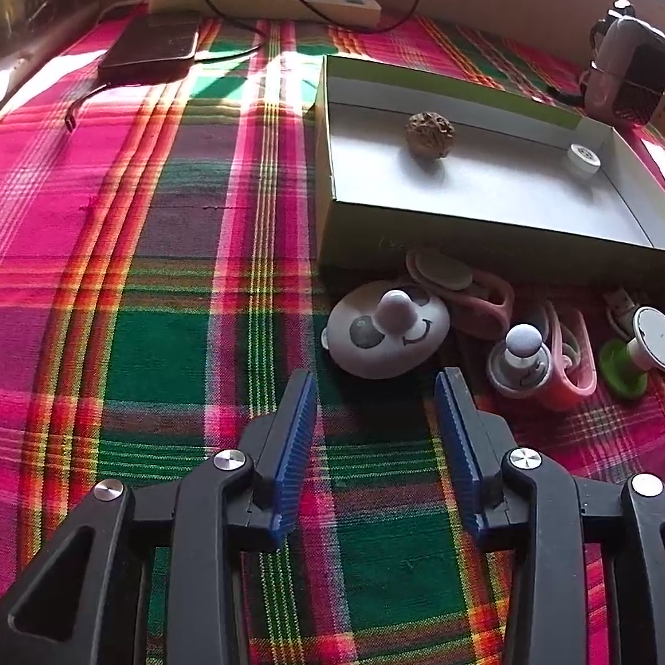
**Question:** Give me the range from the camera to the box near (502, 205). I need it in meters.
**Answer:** 0.23

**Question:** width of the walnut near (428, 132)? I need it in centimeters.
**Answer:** 3

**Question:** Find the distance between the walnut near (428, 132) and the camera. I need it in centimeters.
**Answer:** 22

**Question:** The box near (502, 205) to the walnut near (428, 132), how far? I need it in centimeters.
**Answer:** 6

